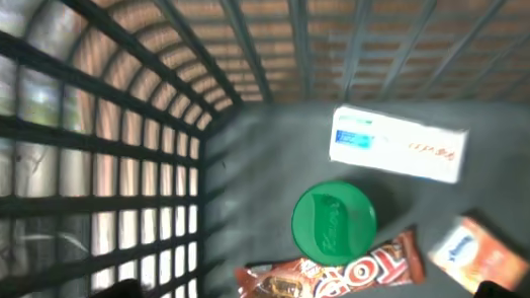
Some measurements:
- If the orange-red snack packet at (472, 256) were shoved to the left across the picture, would it head toward the edge or the middle?
- The middle
- In the camera's view, which way would the round green lid need to slide to line up with the orange-red snack packet at (472, 256): right or left?
- Right
